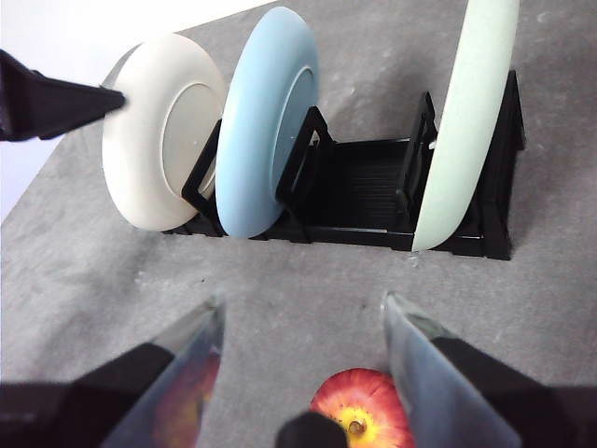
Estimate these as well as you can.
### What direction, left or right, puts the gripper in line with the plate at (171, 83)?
Left

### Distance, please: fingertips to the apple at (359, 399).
15 centimeters

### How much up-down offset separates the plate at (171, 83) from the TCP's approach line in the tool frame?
Up by 5 centimeters

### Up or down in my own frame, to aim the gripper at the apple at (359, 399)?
Down

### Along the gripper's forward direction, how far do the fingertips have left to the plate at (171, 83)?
30 centimeters

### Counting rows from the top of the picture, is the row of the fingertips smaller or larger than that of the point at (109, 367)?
Smaller

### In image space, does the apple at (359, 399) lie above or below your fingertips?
Below

